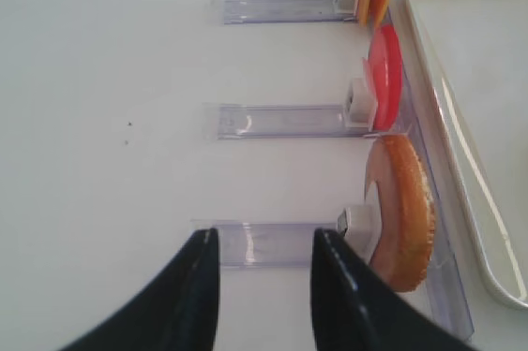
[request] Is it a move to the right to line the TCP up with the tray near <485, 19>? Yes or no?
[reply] yes
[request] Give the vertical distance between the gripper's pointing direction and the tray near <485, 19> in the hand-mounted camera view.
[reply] 1.5 centimeters up
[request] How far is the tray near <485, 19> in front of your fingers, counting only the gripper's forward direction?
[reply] ~37.8 centimeters
